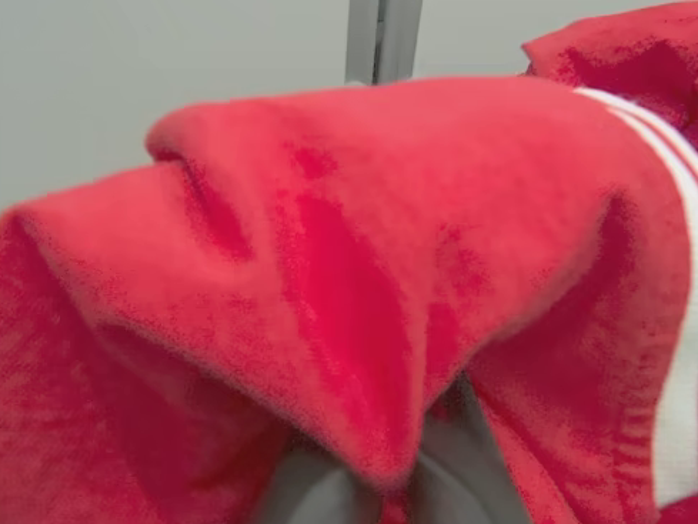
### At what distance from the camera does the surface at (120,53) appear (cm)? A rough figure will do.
Roughly 69 centimeters

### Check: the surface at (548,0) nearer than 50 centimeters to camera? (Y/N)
N

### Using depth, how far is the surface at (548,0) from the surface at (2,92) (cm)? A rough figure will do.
Roughly 57 centimeters

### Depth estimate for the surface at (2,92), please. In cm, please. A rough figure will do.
Roughly 68 centimeters

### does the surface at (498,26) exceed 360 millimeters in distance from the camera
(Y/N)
Y

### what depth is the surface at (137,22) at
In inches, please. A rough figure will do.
Roughly 27 inches

